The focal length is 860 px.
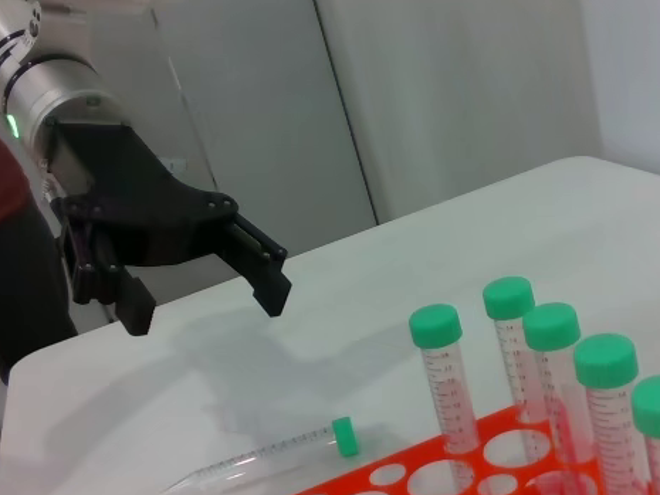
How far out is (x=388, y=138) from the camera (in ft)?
6.092

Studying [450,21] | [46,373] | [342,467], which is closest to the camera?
[342,467]

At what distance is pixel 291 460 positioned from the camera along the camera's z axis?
525 millimetres

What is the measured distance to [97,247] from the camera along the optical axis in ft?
1.416

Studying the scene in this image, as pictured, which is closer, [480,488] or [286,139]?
[480,488]

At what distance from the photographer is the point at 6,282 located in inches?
54.48

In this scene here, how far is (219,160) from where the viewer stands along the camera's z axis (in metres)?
1.940

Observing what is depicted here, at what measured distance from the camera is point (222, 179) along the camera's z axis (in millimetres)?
1954

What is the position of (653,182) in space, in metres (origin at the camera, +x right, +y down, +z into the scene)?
(0.302, -0.061, 0.797)

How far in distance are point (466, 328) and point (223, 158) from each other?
138.1cm

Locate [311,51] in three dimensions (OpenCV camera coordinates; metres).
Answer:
(-0.041, -0.439, 1.949)

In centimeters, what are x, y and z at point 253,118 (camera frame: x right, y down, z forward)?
(-17.1, -28.8, 194.1)

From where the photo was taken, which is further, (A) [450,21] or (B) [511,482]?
(A) [450,21]

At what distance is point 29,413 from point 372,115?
131.5 cm

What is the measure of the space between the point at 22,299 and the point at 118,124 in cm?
97.4

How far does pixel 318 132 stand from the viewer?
2012mm

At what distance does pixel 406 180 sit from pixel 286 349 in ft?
4.023

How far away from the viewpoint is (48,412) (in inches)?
26.86

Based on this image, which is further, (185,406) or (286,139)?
(286,139)

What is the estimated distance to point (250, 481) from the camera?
0.517 meters

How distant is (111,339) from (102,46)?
114.4cm

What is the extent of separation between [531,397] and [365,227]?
1.749 meters

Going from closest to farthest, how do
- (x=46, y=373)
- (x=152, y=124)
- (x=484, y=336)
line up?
(x=484, y=336), (x=46, y=373), (x=152, y=124)
